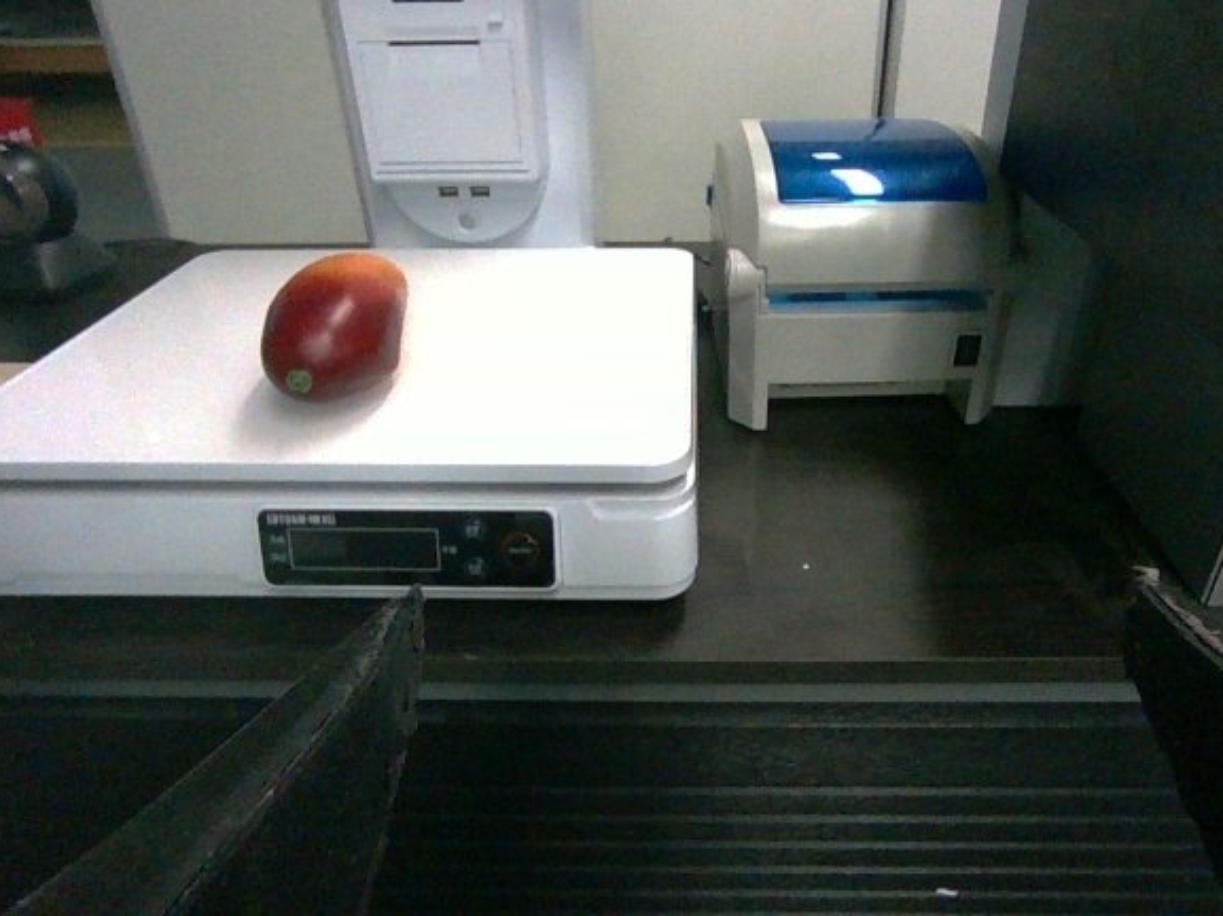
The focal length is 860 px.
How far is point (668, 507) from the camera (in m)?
0.38
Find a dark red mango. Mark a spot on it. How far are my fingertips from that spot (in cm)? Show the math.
Where the fingertips would meet: at (759, 618), depth ≈ 10.1 cm
Dark red mango: at (333, 323), depth ≈ 38.3 cm
Forward = object depth - fingertip depth = 38.3 - 10.1 = 28.2 cm
Right of the fingertips ≈ -16.6 cm
Down from the fingertips ≈ -6.9 cm
Total distance = √(forward² + right² + down²) = √(28.2² + (-16.6)² + (-6.9)²) = 33.4 cm
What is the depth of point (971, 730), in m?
0.41
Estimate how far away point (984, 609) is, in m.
0.41
